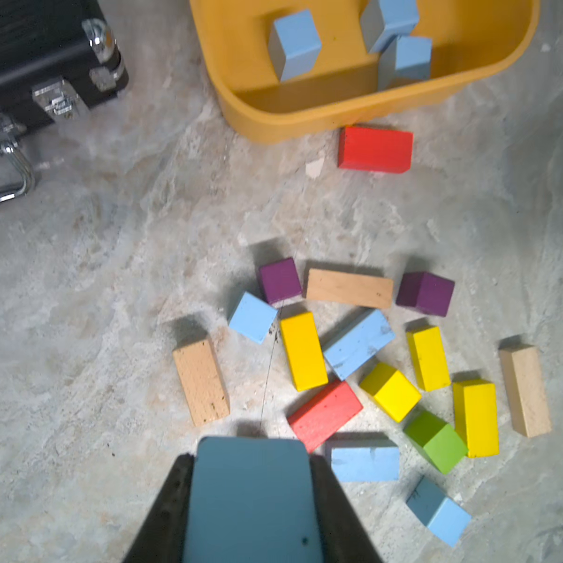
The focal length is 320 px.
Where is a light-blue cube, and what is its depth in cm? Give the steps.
Location: (294, 43)
Edge pixels: (269, 53), (319, 37)
Span in pixels = sqrt((319 - 269)^2 + (53 - 37)^2) = 52 px
True span: about 4.0 cm
Depth = focal length * true span / span in pixels = 320 * 4.0 / 52 = 24.6 cm
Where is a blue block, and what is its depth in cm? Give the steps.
Location: (441, 514)
Edge pixels: (425, 525), (449, 499)
Span in pixels = sqrt((449 - 425)^2 + (525 - 499)^2) = 35 px
True span: about 2.9 cm
Depth = focal length * true span / span in pixels = 320 * 2.9 / 35 = 26.5 cm
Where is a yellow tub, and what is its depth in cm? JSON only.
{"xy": [482, 32], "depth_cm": 26.5}
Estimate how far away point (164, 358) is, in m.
0.274
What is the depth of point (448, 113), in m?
0.289
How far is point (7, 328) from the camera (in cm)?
26.4
